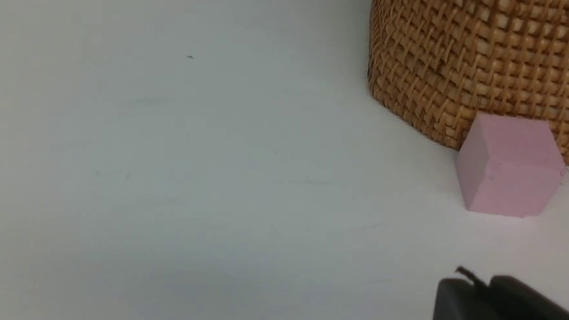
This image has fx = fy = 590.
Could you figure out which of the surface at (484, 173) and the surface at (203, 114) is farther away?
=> the surface at (203, 114)
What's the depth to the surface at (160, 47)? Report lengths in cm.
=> approximately 38.9 cm
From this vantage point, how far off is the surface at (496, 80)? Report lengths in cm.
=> approximately 30.1 cm
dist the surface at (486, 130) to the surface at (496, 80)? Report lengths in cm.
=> approximately 2.6 cm
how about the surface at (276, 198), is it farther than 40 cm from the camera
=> no
